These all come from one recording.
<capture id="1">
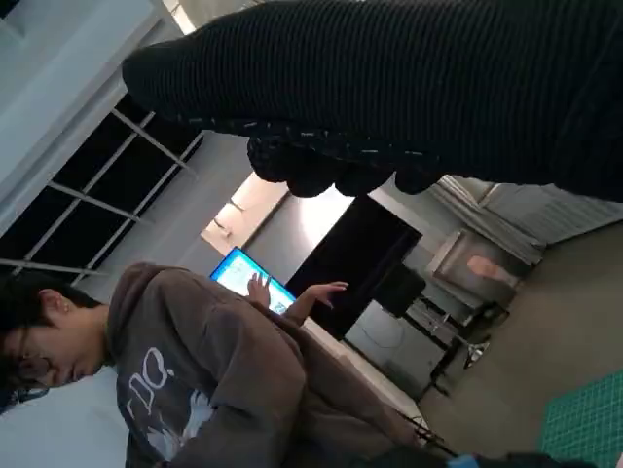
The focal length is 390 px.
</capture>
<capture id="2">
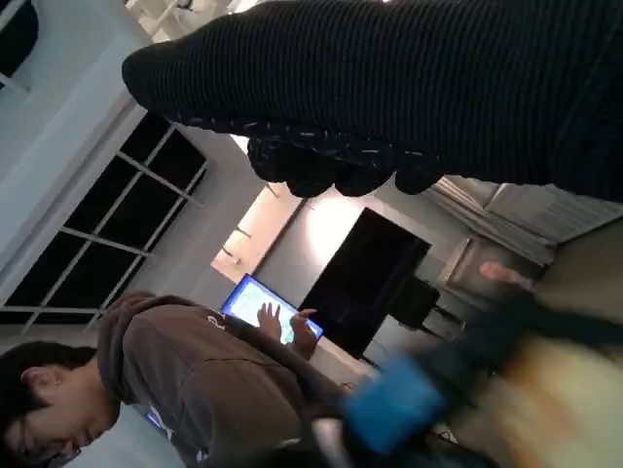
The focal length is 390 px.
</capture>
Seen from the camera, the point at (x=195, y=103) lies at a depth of 8.7 cm.
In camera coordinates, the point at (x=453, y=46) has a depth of 7.0 cm.
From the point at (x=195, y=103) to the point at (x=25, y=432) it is 78.9 cm.
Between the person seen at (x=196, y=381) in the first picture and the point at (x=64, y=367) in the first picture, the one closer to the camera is the person seen at (x=196, y=381) in the first picture.
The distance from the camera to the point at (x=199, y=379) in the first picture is 53.9 cm.
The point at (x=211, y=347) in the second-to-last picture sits 52.9 cm from the camera.
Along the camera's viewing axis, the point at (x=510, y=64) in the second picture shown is 6.7 cm out.
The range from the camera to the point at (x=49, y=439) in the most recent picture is 65.0 cm.
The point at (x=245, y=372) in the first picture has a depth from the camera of 48.6 cm.
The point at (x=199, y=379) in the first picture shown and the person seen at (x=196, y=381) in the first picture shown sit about 0.6 cm from each other.
